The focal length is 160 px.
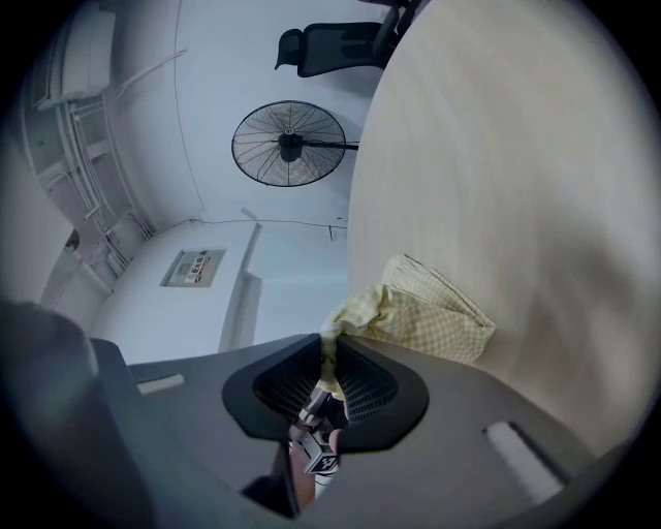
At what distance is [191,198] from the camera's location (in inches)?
52.31

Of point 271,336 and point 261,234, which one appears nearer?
point 271,336

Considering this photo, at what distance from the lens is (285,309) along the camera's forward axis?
3.603 feet

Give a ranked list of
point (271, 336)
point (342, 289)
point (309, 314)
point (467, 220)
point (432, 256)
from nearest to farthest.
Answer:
point (467, 220) → point (432, 256) → point (271, 336) → point (309, 314) → point (342, 289)

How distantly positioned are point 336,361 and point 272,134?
1313mm

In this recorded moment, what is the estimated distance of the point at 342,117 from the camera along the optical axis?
1065 millimetres

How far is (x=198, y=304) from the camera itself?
883 mm

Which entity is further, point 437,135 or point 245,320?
point 245,320

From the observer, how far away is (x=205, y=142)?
0.992 meters

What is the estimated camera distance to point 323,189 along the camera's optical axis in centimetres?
151.8

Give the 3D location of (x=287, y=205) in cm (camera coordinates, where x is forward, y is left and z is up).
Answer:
(158.9, 47.1, 58.1)

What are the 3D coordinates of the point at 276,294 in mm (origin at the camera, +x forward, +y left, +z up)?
(1172, 435, -279)

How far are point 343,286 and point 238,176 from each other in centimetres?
145.7

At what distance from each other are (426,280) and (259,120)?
1.380m

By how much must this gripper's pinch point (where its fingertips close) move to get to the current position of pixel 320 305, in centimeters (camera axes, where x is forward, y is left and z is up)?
(104.0, 7.6, -29.2)

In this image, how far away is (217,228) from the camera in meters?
1.470

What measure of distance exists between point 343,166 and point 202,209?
161.7 centimetres

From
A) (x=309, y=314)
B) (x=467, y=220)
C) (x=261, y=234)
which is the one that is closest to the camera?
(x=467, y=220)

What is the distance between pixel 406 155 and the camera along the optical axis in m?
0.239

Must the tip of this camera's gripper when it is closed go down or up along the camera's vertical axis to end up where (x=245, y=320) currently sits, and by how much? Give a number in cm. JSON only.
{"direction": "down", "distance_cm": 38.9}

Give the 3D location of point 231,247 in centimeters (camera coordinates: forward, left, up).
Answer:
(128.9, 91.4, 11.0)

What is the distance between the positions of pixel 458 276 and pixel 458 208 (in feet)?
0.269

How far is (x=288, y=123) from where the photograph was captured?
89.8 centimetres

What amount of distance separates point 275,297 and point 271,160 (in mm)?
992

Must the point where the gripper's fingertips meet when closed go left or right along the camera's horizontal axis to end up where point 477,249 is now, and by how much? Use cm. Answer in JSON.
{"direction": "right", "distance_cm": 16.2}

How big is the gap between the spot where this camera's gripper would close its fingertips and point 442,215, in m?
0.203

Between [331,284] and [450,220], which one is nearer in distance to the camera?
[450,220]
